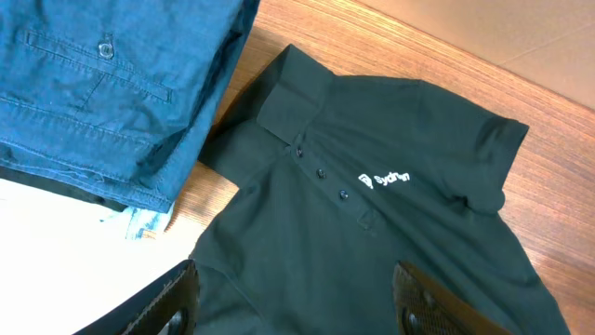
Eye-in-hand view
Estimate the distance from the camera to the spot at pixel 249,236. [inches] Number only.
14.0
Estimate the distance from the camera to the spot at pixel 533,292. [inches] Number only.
16.0
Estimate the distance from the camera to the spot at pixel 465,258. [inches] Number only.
15.6
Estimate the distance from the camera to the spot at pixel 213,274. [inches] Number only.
13.7
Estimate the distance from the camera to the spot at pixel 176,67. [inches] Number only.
10.8
